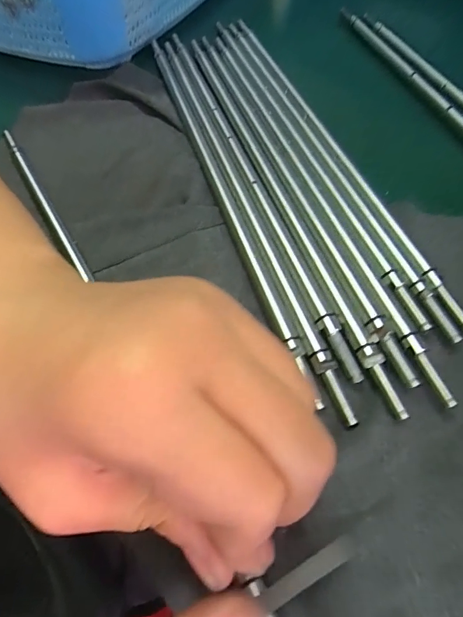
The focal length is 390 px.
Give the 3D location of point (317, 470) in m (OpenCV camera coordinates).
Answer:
(0.020, 0.037, 0.089)

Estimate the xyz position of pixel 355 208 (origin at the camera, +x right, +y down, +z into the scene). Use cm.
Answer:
(5.6, -4.5, 17.5)

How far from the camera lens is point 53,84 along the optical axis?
0.303 metres

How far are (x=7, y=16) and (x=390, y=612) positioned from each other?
0.359 m

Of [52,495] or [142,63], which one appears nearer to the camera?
[52,495]

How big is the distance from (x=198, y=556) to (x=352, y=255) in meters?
0.119

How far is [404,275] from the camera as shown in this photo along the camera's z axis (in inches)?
6.10

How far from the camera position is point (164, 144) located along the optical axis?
0.738ft

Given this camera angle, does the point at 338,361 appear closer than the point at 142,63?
Yes

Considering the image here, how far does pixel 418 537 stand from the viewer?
0.112 metres

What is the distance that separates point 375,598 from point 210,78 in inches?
10.36

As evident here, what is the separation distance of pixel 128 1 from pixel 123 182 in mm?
139

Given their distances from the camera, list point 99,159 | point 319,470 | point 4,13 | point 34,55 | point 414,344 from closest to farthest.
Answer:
point 319,470
point 414,344
point 99,159
point 4,13
point 34,55

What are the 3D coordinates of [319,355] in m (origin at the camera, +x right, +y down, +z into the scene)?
(0.032, 0.017, 0.141)

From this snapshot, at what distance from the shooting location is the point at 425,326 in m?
0.143

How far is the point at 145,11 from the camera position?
0.872 feet

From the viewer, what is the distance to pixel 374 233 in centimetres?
16.6

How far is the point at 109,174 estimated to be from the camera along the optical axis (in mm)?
215

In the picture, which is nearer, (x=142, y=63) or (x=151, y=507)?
(x=151, y=507)

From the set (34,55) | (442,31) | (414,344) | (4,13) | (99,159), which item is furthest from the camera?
(442,31)

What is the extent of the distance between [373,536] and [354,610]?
19 mm

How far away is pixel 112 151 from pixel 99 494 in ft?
0.629

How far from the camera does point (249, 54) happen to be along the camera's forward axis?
0.843 feet
